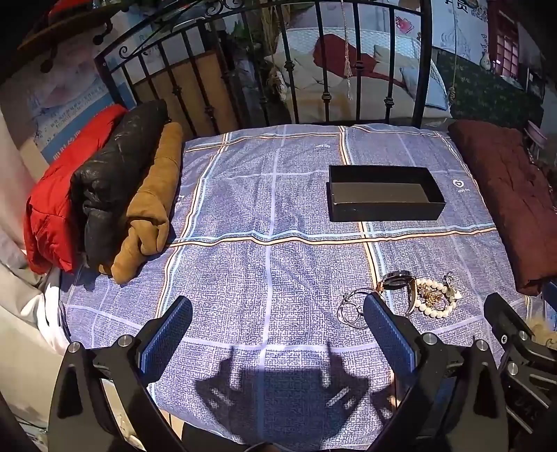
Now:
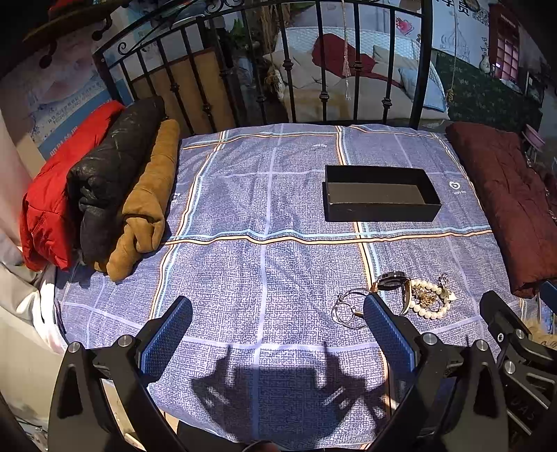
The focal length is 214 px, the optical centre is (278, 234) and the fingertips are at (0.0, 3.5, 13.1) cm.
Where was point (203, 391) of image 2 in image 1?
[208, 392]
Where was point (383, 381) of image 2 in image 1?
[389, 381]
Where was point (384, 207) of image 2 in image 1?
[388, 206]
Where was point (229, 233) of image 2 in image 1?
[234, 234]
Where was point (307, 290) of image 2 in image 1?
[312, 290]
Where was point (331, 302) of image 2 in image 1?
[337, 302]
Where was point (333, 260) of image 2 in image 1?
[338, 260]
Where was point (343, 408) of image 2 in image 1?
[349, 408]
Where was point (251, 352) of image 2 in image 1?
[256, 353]
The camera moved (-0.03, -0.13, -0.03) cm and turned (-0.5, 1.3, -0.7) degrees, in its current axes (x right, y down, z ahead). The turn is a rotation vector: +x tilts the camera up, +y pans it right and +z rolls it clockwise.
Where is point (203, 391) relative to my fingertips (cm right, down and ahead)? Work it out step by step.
Match in image 1: (208, 392)
Lens distortion: too large to triangulate
Depth by eye ≈ 18.6 cm
Right of the camera ≈ -8.6 cm
Down from the camera ≈ 18.1 cm
Offset = (right, down, depth) - fingertips = (-8.6, 18.1, 18.6) - (0.0, 3.5, 13.1) = (-8.6, 14.6, 5.5) cm
Would closing now pinch that exact spot? no
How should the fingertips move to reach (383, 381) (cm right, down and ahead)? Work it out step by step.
Match in image 1: (389, 381)
Lens distortion: too large to triangulate
Depth by eye ≈ 17.5 cm
Right of the camera ≈ 11.7 cm
Down from the camera ≈ 16.5 cm
Offset = (right, down, depth) - fingertips = (11.7, 16.5, 17.5) - (0.0, 3.5, 13.1) = (11.7, 13.0, 4.4) cm
Would closing now pinch that exact spot? no
